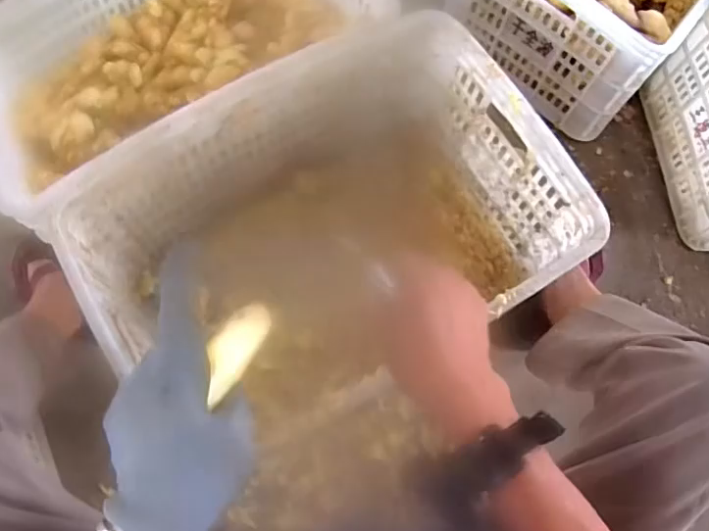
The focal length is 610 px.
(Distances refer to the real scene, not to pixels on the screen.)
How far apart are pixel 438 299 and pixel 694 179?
2.430 feet

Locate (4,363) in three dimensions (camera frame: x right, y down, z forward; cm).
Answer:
(-37.2, 8.8, 55.8)

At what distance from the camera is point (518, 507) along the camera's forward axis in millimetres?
356

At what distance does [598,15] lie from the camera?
75.1 cm

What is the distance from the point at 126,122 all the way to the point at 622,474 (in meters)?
0.730

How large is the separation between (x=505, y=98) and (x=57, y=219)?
50.8 centimetres

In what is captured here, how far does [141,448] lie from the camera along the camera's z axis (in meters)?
0.300

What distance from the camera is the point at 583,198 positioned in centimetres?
63.2

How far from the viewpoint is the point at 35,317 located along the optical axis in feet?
2.212

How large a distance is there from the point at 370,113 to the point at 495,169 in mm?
187

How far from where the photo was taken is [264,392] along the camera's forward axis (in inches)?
32.15

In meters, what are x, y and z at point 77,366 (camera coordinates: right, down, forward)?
(-0.314, 0.104, 0.627)

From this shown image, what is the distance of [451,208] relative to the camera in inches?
35.66

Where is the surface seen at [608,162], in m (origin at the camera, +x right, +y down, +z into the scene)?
(0.438, -0.196, 0.983)

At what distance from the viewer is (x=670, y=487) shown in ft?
1.261

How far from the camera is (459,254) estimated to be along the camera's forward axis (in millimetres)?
933
